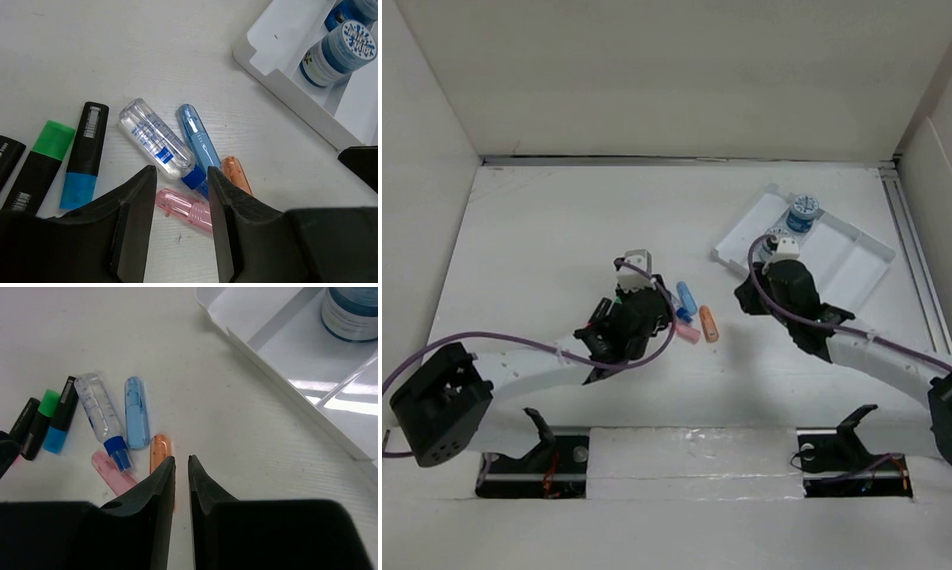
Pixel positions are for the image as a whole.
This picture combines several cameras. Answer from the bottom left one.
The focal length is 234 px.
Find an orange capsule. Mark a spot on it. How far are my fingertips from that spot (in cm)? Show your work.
Where the fingertips would meet: pixel (181, 460), depth ≈ 14.9 cm
Orange capsule: pixel (158, 449), depth ≈ 25.4 cm
Forward = object depth − fingertip depth = 25.4 − 14.9 = 10.5 cm
Right of the fingertips ≈ -2.9 cm
Down from the fingertips ≈ 0.2 cm
Total distance = √(forward² + right² + down²) = √(10.5² + (-2.9)² + 0.2²) = 10.9 cm
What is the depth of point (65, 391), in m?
0.312
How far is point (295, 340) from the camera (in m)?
0.219
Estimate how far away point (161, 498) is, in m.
0.086
